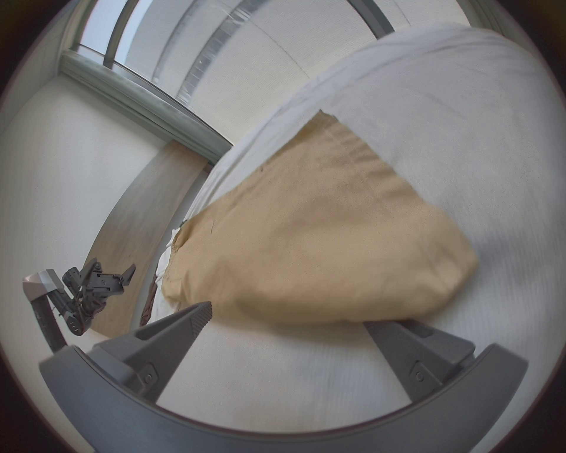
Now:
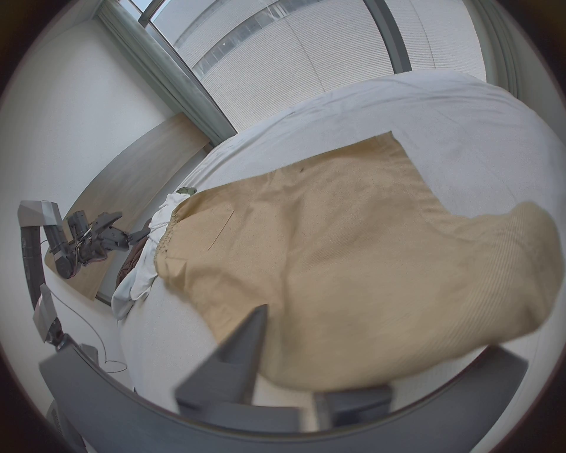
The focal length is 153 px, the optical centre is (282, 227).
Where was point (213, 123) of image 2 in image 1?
[206, 142]
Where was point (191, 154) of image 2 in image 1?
[192, 179]
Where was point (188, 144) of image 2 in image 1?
[187, 169]
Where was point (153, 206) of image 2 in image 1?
[165, 240]
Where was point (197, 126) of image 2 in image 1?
[192, 149]
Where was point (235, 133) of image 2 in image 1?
[231, 146]
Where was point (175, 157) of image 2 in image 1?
[177, 185]
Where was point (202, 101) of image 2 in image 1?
[189, 123]
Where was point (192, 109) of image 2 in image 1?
[182, 134]
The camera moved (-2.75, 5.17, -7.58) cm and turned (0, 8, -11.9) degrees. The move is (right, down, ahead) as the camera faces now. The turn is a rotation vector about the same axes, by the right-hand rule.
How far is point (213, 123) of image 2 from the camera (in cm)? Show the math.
Match in image 1: (206, 142)
Lens distortion: too large to triangulate
Estimated depth ≈ 106.7 cm
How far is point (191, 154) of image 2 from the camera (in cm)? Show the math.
Match in image 1: (192, 179)
Lens distortion: too large to triangulate
Estimated depth ≈ 107.1 cm
